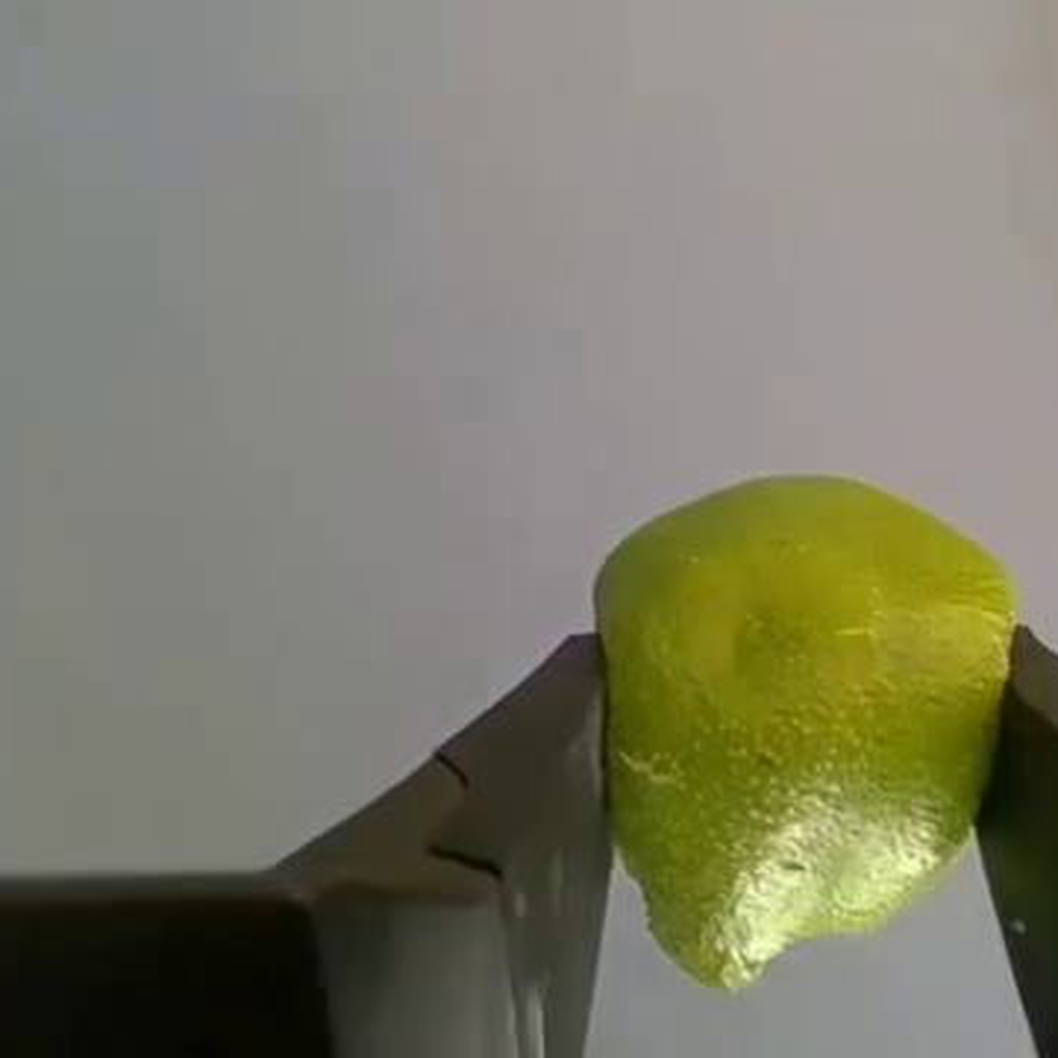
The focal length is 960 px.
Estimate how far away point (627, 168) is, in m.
0.310
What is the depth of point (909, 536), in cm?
10.0
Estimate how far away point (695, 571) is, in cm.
9.9
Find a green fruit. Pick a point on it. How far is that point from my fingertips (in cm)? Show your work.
Where the fingertips would meet: at (762, 699), depth ~ 10.9 cm
Green fruit: at (803, 606), depth ~ 9.3 cm
Ahead = object depth - fingertip depth = 9.3 - 10.9 = -1.6 cm
Right of the fingertips ~ 0.3 cm
Down from the fingertips ~ -1.2 cm
Total distance = sqrt(ahead**2 + right**2 + down**2) = sqrt((-1.6)**2 + 0.3**2 + (-1.2)**2) = 2.0 cm
